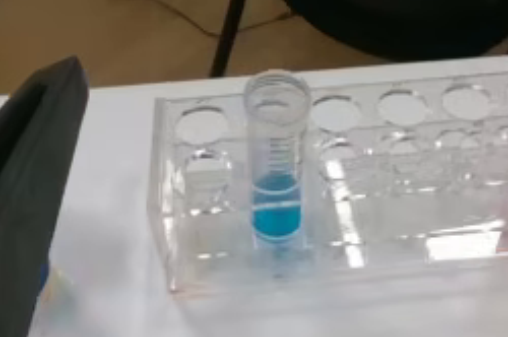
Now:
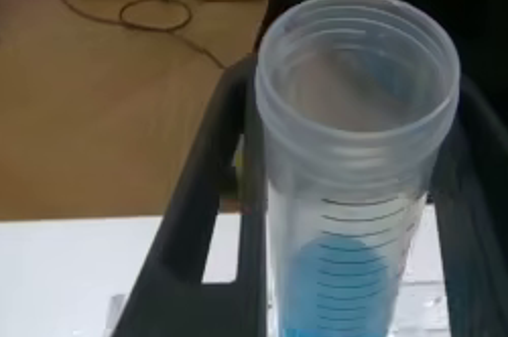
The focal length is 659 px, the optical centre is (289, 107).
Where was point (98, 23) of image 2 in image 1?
out of view
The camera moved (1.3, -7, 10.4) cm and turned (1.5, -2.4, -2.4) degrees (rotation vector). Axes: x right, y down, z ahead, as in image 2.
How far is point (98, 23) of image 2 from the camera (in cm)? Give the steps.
In image 1: out of view, so can't triangulate
Depth by eye ≈ 177.2 cm
